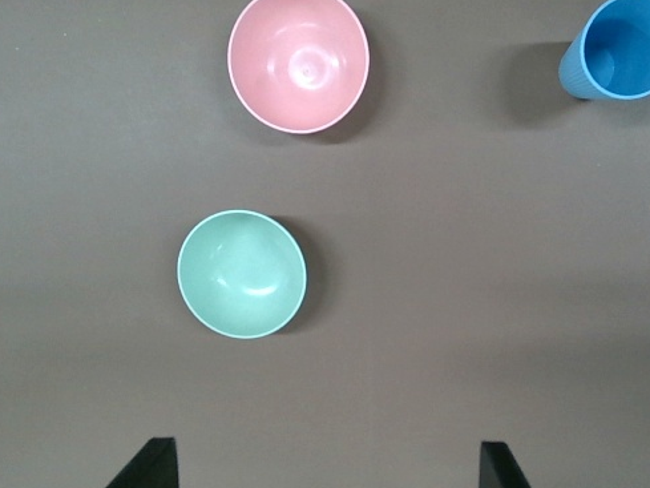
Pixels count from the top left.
Question: Would the blue cup located at (629, 49) have to move leftward in the picture to reach its centre?
Answer: yes

Question: To set a cup down right next to the blue cup located at (629, 49), which side of the image should it go on, right or left?
Answer: right

